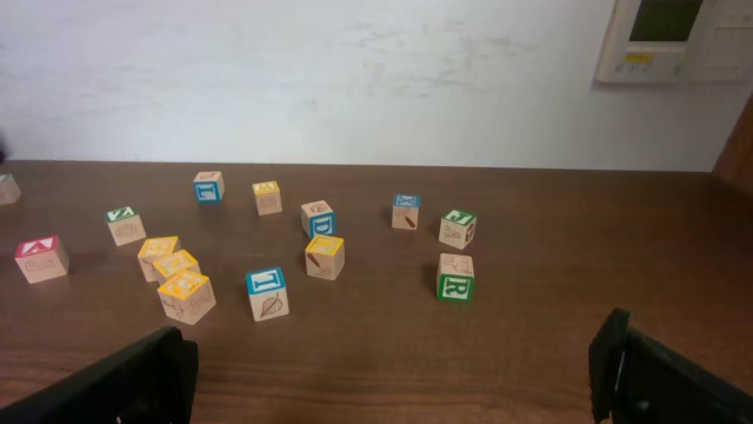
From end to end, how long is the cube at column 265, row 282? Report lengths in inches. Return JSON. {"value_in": 1.6}
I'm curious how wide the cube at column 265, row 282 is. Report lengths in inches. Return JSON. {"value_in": 1.1}
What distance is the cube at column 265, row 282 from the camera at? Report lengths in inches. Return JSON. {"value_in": 12.8}
